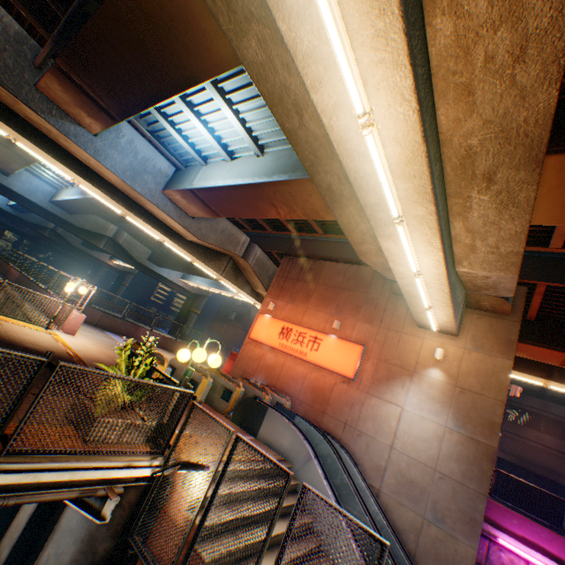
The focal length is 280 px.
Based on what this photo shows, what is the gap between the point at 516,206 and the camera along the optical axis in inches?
213

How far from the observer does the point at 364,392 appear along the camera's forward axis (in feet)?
40.0

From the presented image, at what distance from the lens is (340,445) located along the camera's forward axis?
37.0ft

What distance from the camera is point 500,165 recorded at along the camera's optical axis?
15.7ft

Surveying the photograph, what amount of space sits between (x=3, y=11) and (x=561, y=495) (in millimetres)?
46818

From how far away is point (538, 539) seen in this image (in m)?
10.7

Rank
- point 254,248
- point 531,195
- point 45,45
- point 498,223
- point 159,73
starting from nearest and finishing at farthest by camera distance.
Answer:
1. point 531,195
2. point 498,223
3. point 159,73
4. point 45,45
5. point 254,248

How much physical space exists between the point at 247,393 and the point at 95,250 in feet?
171

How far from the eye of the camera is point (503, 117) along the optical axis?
4125 mm

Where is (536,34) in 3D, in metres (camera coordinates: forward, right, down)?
(3.22, 2.90, -2.83)

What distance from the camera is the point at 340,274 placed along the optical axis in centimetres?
1562

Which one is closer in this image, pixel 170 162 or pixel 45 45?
pixel 45 45

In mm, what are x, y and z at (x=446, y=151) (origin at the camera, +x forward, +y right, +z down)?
(4973, 2883, -2308)

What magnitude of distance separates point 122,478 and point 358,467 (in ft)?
29.9

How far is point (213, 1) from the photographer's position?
14.1ft

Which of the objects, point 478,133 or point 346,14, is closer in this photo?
point 346,14

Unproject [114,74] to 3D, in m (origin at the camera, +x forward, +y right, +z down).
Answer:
(7.88, -4.69, -5.80)

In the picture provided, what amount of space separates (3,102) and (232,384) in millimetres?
13380

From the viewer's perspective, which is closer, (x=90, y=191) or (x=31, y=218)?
(x=90, y=191)

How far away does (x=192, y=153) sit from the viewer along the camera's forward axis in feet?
39.7

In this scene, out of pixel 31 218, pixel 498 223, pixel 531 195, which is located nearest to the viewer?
pixel 531 195

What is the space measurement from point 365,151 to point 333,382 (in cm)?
1075

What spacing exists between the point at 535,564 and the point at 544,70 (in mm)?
16021
